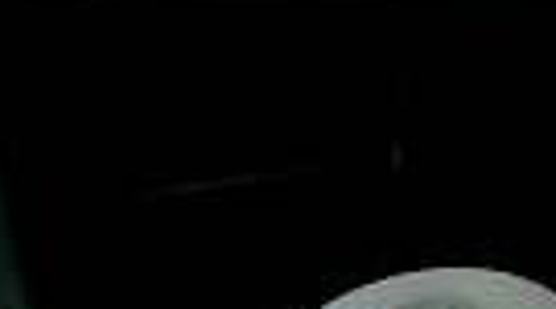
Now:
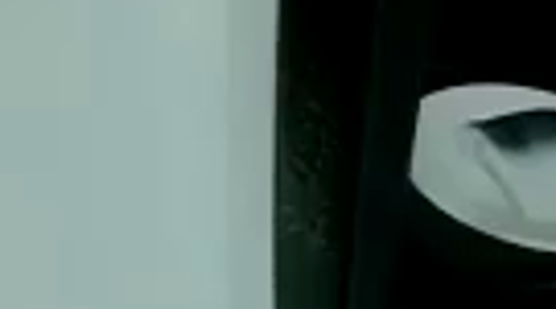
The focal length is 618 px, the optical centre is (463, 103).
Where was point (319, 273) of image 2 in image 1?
out of view
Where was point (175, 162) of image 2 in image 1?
out of view
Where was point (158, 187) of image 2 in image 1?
out of view
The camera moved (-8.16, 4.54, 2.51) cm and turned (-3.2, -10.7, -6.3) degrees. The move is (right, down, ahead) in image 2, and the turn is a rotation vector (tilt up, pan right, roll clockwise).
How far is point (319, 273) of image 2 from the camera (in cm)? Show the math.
In image 1: out of view, so can't triangulate
Depth ≈ 16.0 cm
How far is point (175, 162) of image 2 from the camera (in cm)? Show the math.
In image 1: out of view, so can't triangulate
Depth ≈ 48.4 cm
